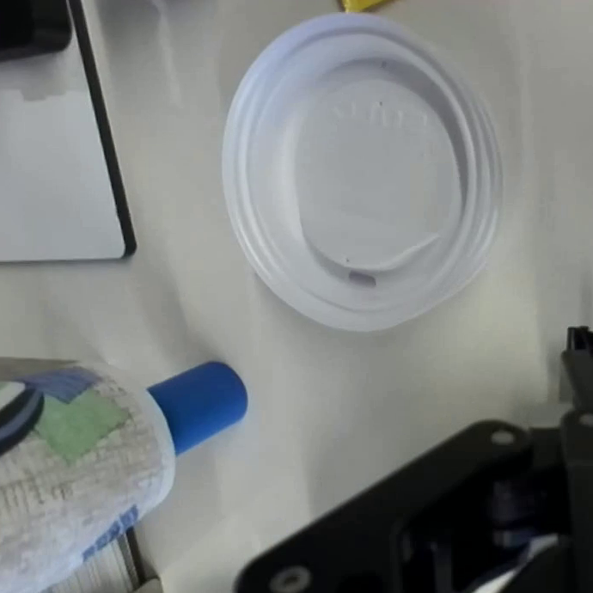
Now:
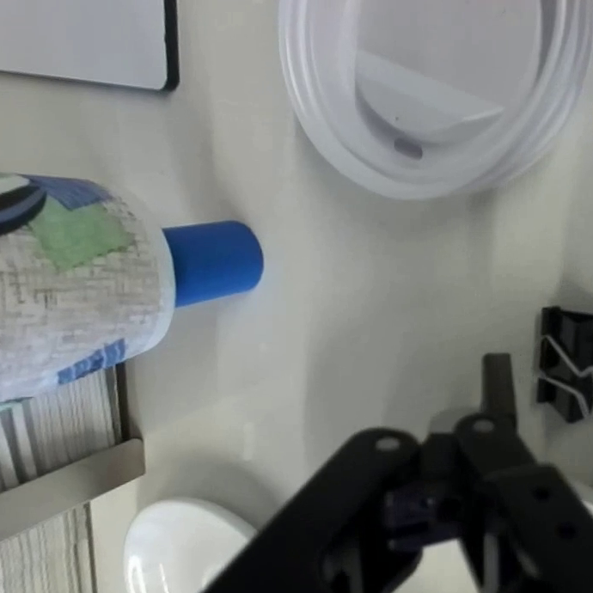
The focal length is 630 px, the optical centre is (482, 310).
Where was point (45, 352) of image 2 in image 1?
[69, 540]
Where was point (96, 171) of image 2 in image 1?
[73, 344]
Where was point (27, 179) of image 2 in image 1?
[22, 383]
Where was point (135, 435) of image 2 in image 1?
[151, 575]
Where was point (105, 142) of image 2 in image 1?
[75, 308]
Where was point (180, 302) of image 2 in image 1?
[178, 453]
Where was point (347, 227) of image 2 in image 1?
[319, 351]
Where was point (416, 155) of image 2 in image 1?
[370, 284]
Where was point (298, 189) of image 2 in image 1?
[267, 324]
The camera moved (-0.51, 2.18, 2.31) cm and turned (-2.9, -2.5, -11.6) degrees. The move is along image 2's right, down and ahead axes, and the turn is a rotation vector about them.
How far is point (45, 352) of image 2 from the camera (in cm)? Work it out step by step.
Same point in image 1: (69, 540)
Lens distortion: small
Without the rotation = (69, 540) rotated by (2.9, 2.5, 11.6) degrees = (80, 418)
Disparity in y = 418 - 352 = 66 px
Pixels from centre = 418 - 310 = 108 px
Depth = (focal length * move down - pixels from centre * move ahead) / disparity = (630 * 2.18 - 108 * 2.31) / 66 = (1373.4 - 249.48) / 66 = 1123.92 / 66 = 17.0 cm
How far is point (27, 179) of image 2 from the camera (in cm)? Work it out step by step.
Same point in image 1: (22, 383)
Lens distortion: small
Without the rotation = (22, 383) rotated by (2.9, 2.5, 11.6) degrees = (61, 261)
Disparity in y = 261 - 179 = 82 px
Pixels from centre = 261 - 310 = -49 px
Depth = (focal length * move down - pixels from centre * move ahead) / disparity = (630 * 2.18 - (-49) * 2.31) / 82 = (1373.4 - (-113.19)) / 82 = 1486.59 / 82 = 18.1 cm
